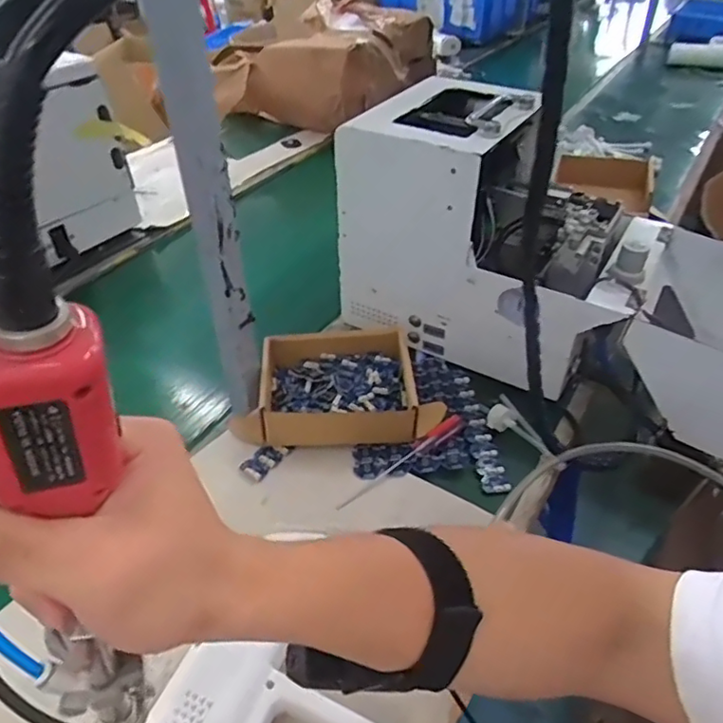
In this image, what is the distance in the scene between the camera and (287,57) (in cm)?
125.5

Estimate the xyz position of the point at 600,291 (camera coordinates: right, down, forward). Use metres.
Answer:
(0.247, -0.072, 0.610)

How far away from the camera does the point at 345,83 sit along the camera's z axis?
122.1 centimetres

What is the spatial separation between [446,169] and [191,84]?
25.5cm

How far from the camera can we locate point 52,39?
136 millimetres

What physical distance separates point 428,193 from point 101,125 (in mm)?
558

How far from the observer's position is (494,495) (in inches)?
23.59

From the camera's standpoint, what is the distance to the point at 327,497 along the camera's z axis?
59.4 cm

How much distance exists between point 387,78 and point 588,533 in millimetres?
1129

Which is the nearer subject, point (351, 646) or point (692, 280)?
point (351, 646)

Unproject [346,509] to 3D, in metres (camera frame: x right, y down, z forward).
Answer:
(-0.014, 0.146, 0.581)

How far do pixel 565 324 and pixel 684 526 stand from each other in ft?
1.441

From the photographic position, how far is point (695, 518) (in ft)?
2.765

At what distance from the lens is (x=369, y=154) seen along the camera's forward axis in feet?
2.058

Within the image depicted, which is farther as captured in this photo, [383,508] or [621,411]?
[621,411]

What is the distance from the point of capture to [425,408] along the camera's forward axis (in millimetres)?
667

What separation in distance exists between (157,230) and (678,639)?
96.1 cm

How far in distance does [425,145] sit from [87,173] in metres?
0.614

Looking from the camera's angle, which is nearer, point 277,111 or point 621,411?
point 621,411

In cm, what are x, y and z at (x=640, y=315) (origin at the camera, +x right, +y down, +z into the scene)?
(27.5, -4.5, 58.0)

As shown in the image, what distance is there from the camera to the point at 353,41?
1.219 metres

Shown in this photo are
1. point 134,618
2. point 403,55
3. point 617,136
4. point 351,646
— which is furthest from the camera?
point 617,136

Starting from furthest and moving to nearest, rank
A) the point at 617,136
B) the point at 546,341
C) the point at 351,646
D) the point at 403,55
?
1. the point at 617,136
2. the point at 403,55
3. the point at 546,341
4. the point at 351,646
